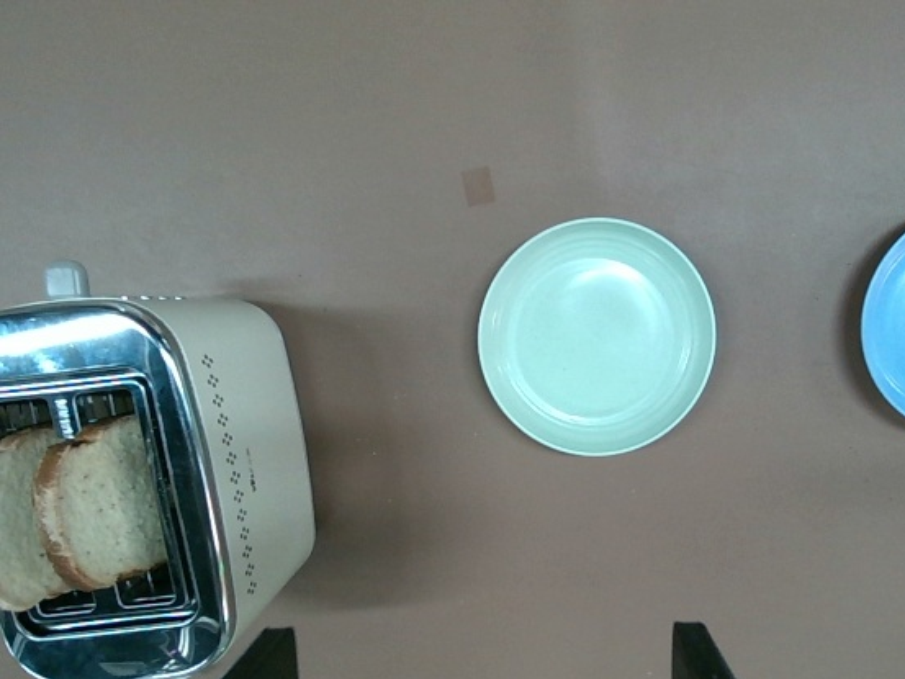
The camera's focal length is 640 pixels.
Would a person facing the camera need to reach to their left to get the toaster?
A) yes B) no
B)
From the camera's view, to sweep the toaster away from the gripper, do you sweep to the left?
A) yes B) no
A)
